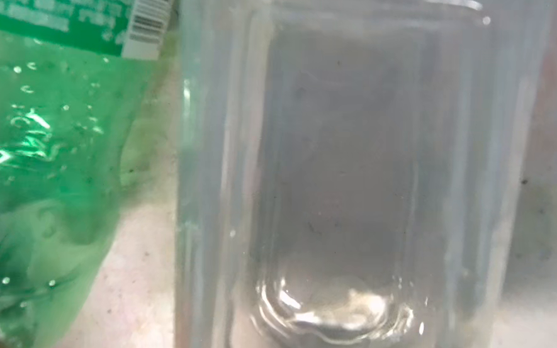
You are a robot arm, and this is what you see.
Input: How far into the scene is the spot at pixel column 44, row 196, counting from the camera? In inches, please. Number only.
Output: 3.6
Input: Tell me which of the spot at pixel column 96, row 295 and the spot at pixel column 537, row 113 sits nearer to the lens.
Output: spot at pixel column 537, row 113
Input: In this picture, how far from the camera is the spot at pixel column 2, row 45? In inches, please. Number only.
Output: 3.0
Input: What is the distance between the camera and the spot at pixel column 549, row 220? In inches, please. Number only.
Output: 4.5
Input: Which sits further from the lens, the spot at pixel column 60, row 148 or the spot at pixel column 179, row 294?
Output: spot at pixel column 179, row 294
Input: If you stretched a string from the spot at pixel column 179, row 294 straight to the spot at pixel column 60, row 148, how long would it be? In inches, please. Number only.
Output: 2.5
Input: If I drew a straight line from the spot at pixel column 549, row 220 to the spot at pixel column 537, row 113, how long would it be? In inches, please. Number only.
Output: 1.1
